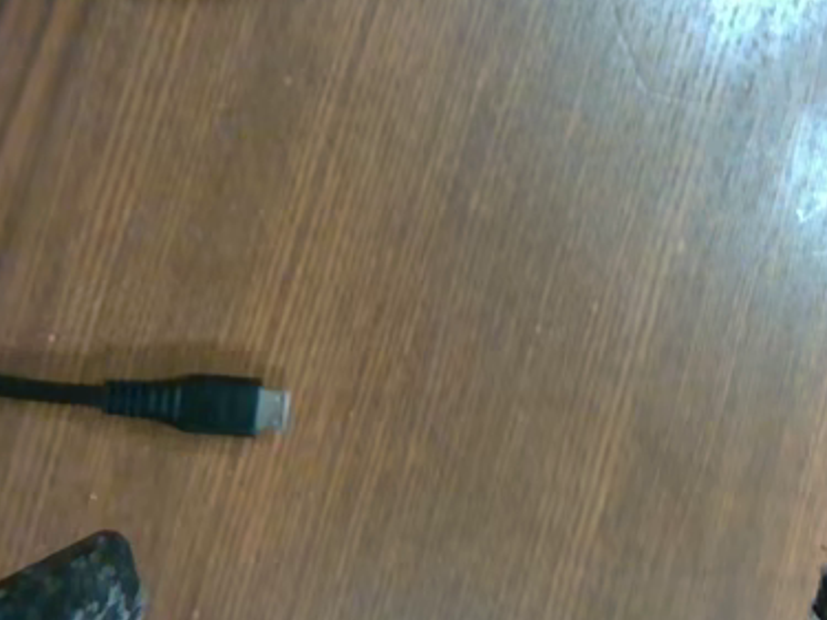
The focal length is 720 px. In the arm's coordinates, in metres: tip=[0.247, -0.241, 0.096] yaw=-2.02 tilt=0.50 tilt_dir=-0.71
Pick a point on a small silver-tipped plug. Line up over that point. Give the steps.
Small silver-tipped plug: at (210, 407)
Going straight down, the gripper lands at: (438, 453)
Gap right in the picture ≈ -0.060 m
Gap up in the picture ≈ 0.014 m
Picture right, in the arm's axes = (cos(yaw), sin(yaw)) = (cos(-2.02), sin(-2.02)) = (-0.434, -0.901)
Picture up, in the arm's axes = (-sin(yaw), cos(yaw)) = (0.901, -0.434)
Move = gap right × picture right + gap up × picture up = -0.060 × (-0.434, -0.901) + 0.014 × (0.901, -0.434) = (0.039, 0.048) m
Goal = tip + move = (0.247, -0.241) + (0.039, 0.048) = (0.286, -0.193) m
Length of the move = √(0.039² + 0.048²) = 0.062 m
Lined up to begin with (within 0.02 m)? 0.062 ≥ 0.02, so no
